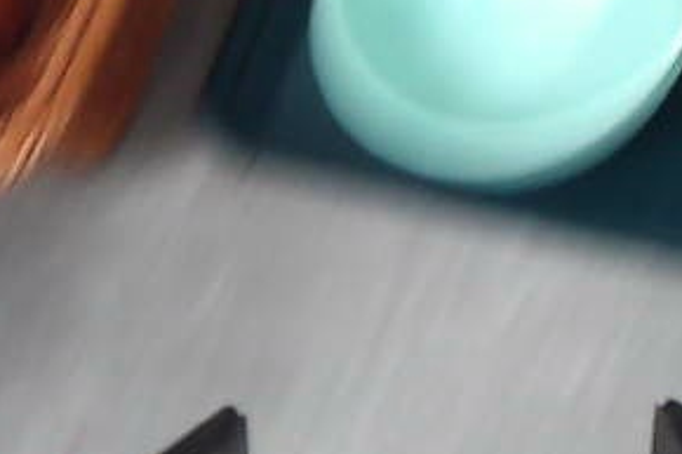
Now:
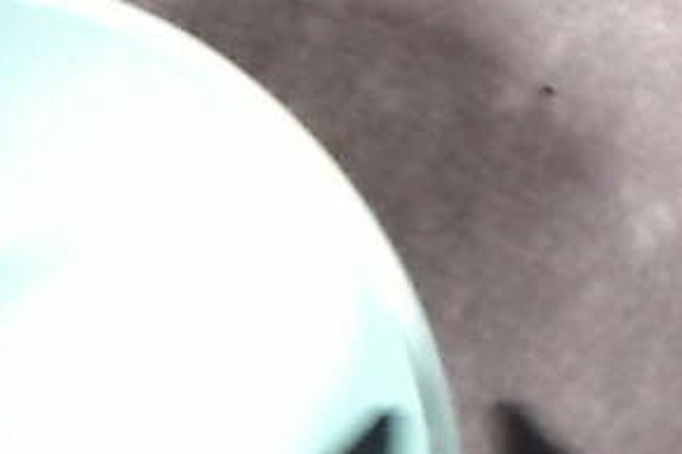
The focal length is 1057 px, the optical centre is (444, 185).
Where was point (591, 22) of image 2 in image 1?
[530, 283]
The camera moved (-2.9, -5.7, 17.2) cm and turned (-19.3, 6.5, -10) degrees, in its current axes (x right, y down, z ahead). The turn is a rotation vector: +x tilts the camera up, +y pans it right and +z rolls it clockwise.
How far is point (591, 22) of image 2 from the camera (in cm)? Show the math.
Same point in image 1: (530, 283)
Lens distortion: small
Without the rotation = (530, 283) rotated by (19.3, -6.5, 10) degrees = (423, -74)
Shift in x = 423 − 591 = -168 px
Pixels from centre = 423 − 444 = -21 px
Depth = (focal length × move right − pixels from centre × move ahead) ÷ shift = (1057 × (-2.9) − (-21) × 17.2) ÷ (-168) = (-3065.3 − (-361.2)) ÷ (-168) = -2704.1 ÷ (-168) = 16.1 cm
